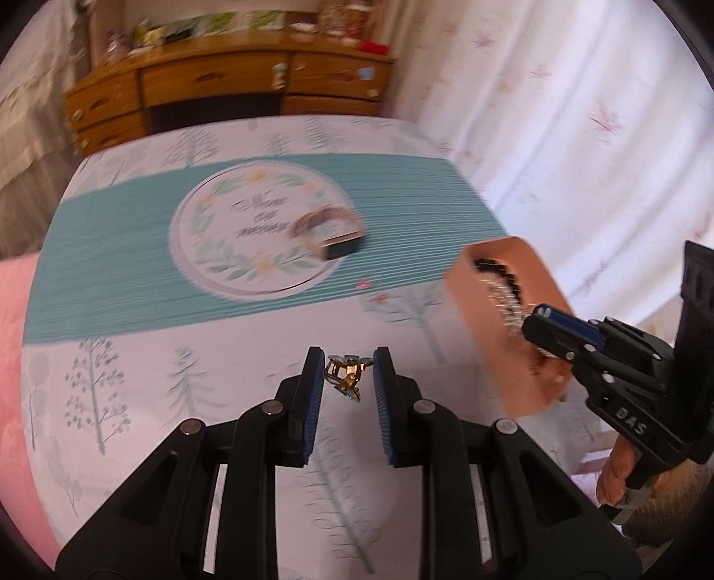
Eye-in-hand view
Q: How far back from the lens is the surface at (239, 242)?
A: ~25.8cm
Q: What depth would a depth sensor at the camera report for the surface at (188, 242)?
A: ~24.5cm
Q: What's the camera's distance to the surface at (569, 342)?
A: ~11.6cm
